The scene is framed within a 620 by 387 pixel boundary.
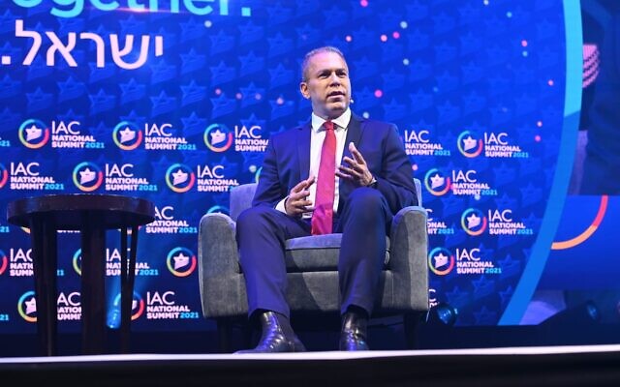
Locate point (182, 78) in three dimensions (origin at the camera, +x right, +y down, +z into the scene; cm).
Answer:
(-66, -60, 866)

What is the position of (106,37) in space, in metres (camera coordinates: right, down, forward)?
(-1.04, -0.80, 8.50)

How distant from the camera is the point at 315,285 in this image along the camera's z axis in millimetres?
5895

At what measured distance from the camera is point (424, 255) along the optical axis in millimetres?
5988

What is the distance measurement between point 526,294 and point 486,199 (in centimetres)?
55

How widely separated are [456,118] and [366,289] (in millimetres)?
3850

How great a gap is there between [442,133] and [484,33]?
659mm

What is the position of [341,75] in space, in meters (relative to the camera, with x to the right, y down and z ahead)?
(0.12, -0.45, 6.33)

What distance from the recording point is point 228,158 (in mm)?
8578

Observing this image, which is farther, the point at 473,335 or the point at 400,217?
the point at 473,335

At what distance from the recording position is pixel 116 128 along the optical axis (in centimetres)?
843

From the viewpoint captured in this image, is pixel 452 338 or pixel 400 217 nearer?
pixel 400 217

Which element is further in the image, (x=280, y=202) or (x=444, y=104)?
(x=444, y=104)

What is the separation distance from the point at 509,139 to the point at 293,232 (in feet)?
10.8

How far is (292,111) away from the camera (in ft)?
28.7

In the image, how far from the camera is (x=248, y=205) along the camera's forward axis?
700 centimetres

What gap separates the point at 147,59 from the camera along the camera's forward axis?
339 inches

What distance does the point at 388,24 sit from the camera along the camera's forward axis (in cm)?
895

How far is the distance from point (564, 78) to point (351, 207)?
392cm

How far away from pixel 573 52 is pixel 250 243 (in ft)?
13.7

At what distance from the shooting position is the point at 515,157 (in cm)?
900
